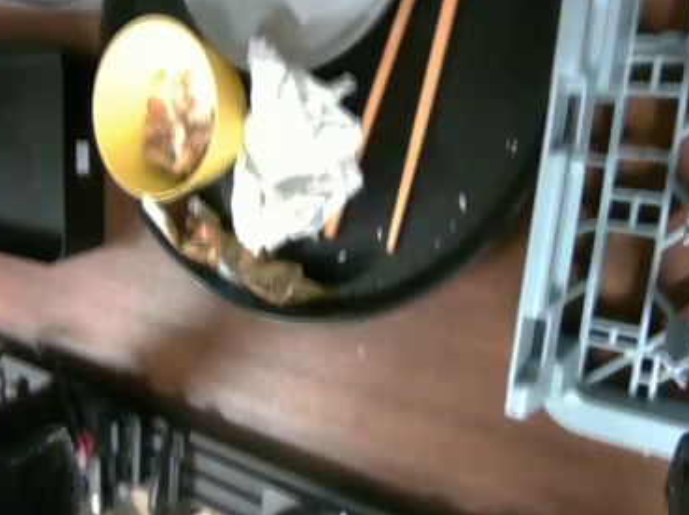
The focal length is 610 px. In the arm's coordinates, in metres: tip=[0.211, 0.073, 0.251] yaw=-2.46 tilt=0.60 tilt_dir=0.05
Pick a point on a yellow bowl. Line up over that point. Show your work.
Yellow bowl: at (155, 45)
Spot straight below the gripper: (601, 270)
Gap right in the image ≈ -0.303 m
Gap up in the image ≈ 0.142 m
Image right, in the arm's axes = (cos(yaw), sin(yaw)) = (cos(-2.46), sin(-2.46)) = (-0.777, -0.630)
Image up, in the arm's axes = (-sin(yaw), cos(yaw)) = (0.630, -0.777)
Move = gap right · image right + gap up · image up = -0.303 · (-0.777, -0.630) + 0.142 · (0.630, -0.777) = (0.325, 0.081) m
Target = tip + move = (0.211, 0.073) + (0.325, 0.081) = (0.536, 0.154) m
Length of the move = √(0.325² + 0.081²) = 0.335 m
Already lined up (within 0.02 m)? 0.335 ≥ 0.02, so no
